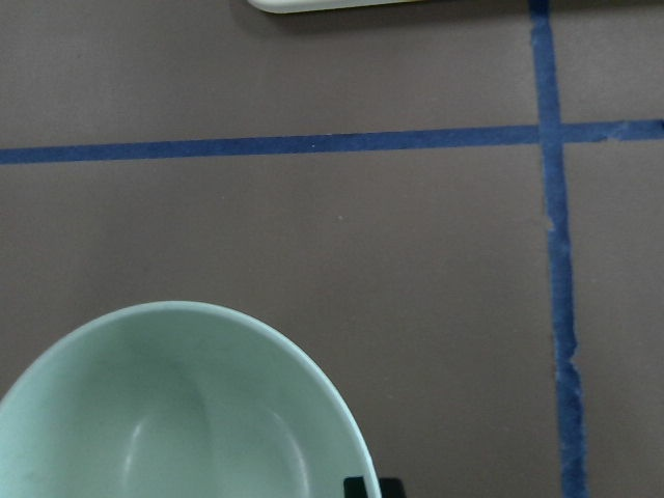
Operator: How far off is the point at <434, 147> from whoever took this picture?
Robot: 23.3 cm
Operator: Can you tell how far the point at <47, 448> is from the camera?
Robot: 18.1 cm
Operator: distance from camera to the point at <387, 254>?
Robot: 22.5 cm
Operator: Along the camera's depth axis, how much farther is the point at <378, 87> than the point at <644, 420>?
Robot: 6.0 cm
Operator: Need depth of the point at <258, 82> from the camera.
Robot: 26.3 cm
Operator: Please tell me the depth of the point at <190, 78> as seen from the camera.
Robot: 27.3 cm
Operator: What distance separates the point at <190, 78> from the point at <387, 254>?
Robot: 15.4 cm
